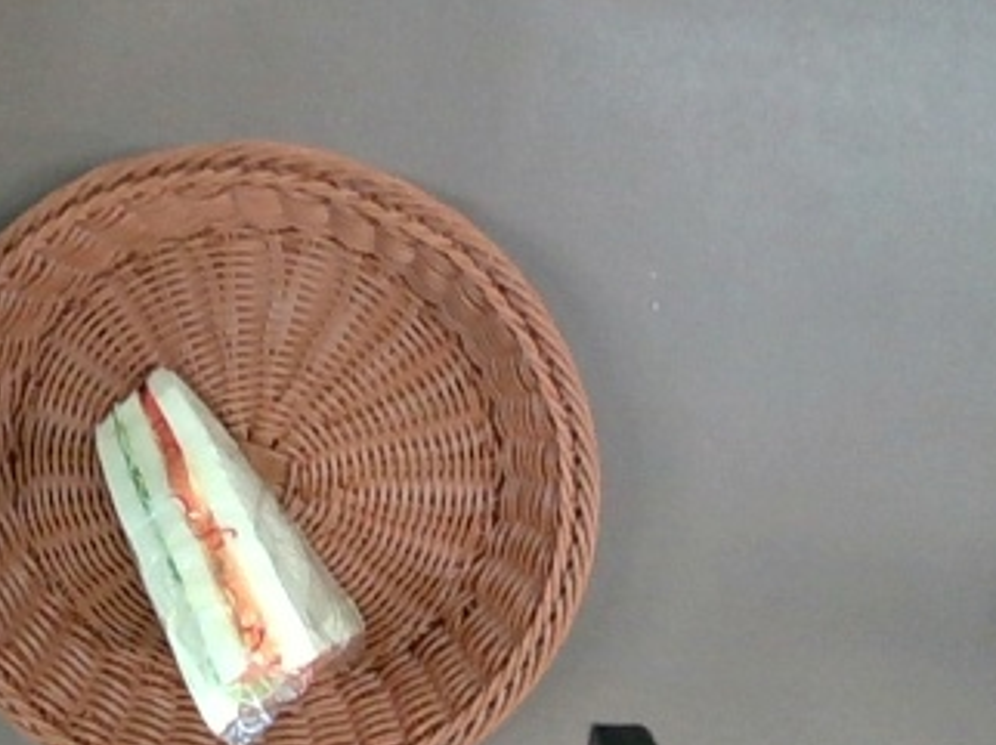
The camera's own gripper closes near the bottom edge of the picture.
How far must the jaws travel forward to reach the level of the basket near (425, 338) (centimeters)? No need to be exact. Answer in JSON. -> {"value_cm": 37}
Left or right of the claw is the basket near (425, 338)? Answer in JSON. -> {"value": "right"}
